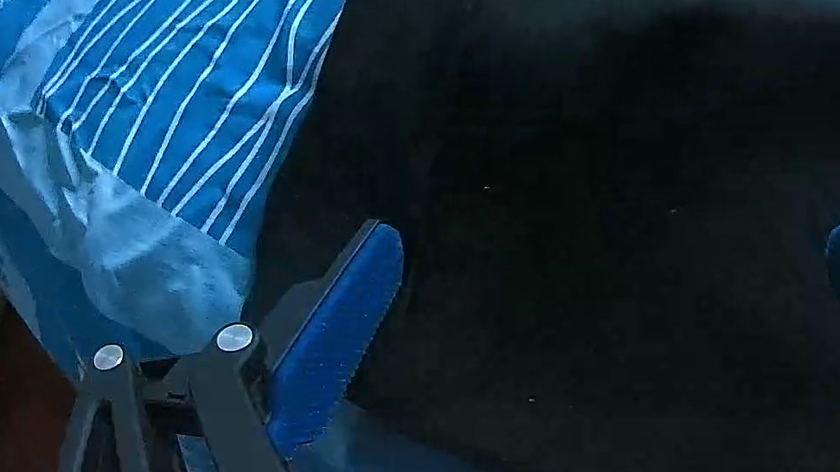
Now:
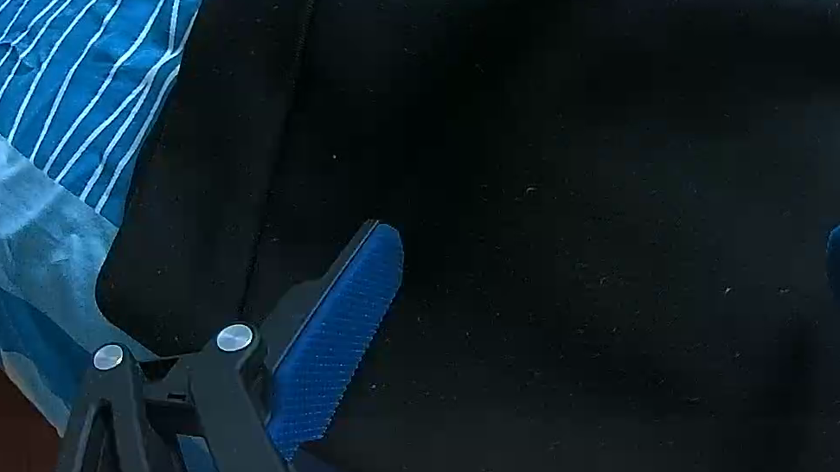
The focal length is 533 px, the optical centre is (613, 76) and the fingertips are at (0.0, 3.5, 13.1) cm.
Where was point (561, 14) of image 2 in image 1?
[673, 48]
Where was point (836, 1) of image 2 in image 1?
out of view
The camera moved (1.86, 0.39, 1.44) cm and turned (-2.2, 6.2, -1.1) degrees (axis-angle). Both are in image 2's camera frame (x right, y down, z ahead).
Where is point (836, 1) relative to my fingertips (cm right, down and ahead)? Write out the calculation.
Same point in image 1: out of view, so can't triangulate
Depth ≈ 17.5 cm
Right of the camera ≈ 7.9 cm
Down from the camera ≈ -2.7 cm
Offset = (right, down, depth) − fingertips = (7.9, -2.7, 17.5) − (0.0, 3.5, 13.1) = (7.9, -6.2, 4.4) cm
Would the fingertips close on that exact spot? no
